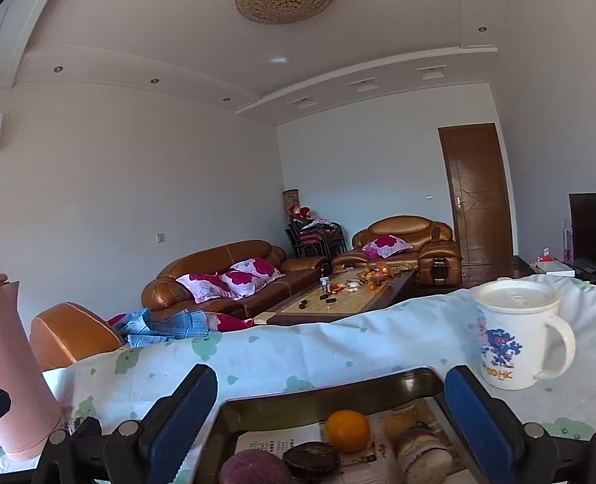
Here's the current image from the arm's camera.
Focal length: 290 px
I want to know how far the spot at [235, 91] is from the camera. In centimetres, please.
346.4 cm from the camera.
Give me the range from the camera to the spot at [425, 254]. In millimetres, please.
Estimated at 3038 mm.
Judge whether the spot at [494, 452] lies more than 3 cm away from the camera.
Yes
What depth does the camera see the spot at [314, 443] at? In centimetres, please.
I'd estimate 18.4 cm.
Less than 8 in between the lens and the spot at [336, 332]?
No
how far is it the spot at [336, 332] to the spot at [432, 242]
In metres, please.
Best guess: 3.436 m.
